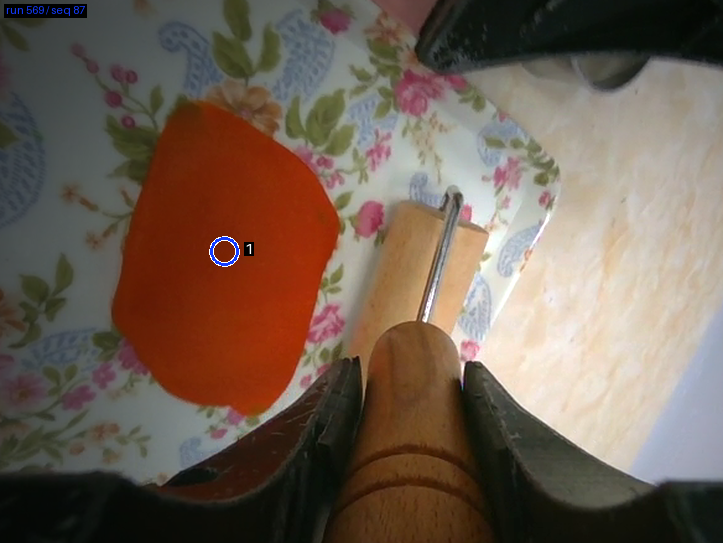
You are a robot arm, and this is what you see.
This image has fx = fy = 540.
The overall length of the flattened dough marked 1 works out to 10cm.
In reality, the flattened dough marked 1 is 7cm wide.
